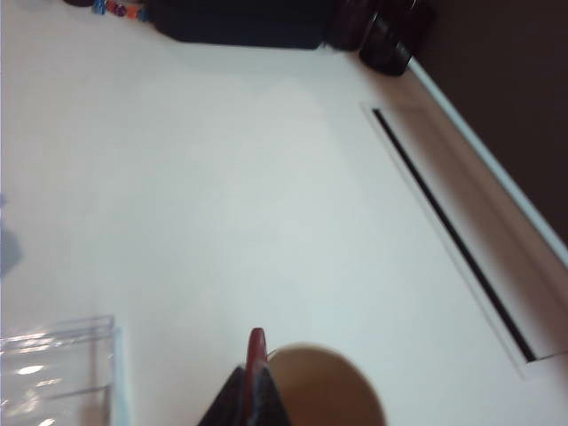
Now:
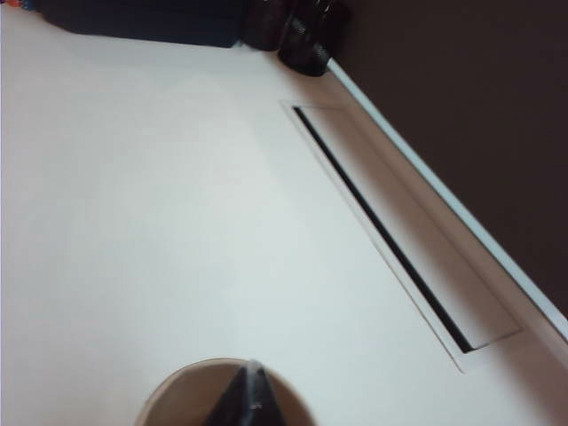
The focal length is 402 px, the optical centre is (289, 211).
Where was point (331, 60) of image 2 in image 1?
[412, 60]
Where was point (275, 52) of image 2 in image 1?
[357, 52]
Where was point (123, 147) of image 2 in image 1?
[223, 151]
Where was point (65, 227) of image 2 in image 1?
[180, 222]
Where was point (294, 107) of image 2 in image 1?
[373, 109]
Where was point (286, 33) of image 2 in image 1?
[369, 33]
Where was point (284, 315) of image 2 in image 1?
[359, 311]
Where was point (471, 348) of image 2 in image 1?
[535, 358]
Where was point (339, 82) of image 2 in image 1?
[418, 81]
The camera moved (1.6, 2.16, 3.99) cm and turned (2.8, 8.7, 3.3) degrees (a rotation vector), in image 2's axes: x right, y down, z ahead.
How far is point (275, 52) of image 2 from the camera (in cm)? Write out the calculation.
Match in image 1: (357, 52)
Lens distortion: small
Corrected for the turn = (357, 52) rotated by (-2.8, -8.7, -3.3) degrees = (286, 74)
Parallax in y = 74 - 52 = 22 px
Pixels from centre = 74 - 211 = -137 px
Depth = (focal length * move down - pixels from centre * move ahead) / parallax = (402 * 2.16 - (-137) * 3.99) / 22 = (868.32 - (-546.63)) / 22 = 1414.95 / 22 = 64.3 cm
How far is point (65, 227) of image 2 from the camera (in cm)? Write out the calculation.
Match in image 1: (180, 222)
Lens distortion: small
Corrected for the turn = (180, 222) rotated by (-2.8, -8.7, -3.3) degrees = (112, 251)
Parallax in x = 112 - 65 = 47 px
Pixels from centre = 112 - 289 = -177 px
Depth = (focal length * move right - pixels from centre * move ahead) / parallax = (402 * 1.6 - (-177) * 3.99) / 47 = (643.2 - (-706.23)) / 47 = 1349.43 / 47 = 28.7 cm
